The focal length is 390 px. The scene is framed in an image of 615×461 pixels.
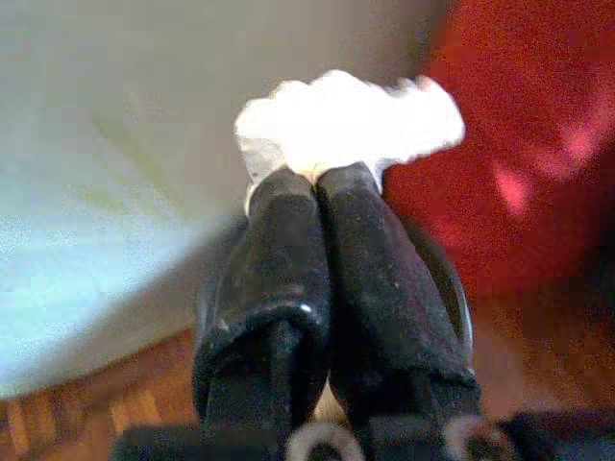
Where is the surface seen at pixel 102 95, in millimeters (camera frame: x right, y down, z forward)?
(-144, -95, 276)

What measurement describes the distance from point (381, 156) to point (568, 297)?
0.994 m

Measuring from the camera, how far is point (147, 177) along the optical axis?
390mm

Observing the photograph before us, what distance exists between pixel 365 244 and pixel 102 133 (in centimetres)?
31.0

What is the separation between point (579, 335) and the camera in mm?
863

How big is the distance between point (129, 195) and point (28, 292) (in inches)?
7.58

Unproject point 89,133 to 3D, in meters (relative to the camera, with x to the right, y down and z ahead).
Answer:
(-0.167, -0.074, 0.302)

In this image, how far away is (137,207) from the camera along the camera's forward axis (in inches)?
16.84

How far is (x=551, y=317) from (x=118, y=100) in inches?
37.91

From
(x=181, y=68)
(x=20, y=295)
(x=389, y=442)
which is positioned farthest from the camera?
(x=20, y=295)

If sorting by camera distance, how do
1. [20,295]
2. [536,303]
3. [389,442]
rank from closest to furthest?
[389,442]
[20,295]
[536,303]

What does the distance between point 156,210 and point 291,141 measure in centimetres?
39.7

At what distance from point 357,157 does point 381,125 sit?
15 millimetres

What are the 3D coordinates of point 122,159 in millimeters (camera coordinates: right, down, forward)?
(-163, -62, 348)

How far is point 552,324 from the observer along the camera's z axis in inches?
34.26

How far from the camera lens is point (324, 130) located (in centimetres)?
9.4

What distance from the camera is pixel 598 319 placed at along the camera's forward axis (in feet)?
2.844

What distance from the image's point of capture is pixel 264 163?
0.307 ft

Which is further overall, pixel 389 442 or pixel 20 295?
pixel 20 295

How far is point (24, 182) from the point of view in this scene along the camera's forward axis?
311 millimetres

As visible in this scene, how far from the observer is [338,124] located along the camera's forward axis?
9.5 cm

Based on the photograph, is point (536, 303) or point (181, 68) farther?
point (536, 303)
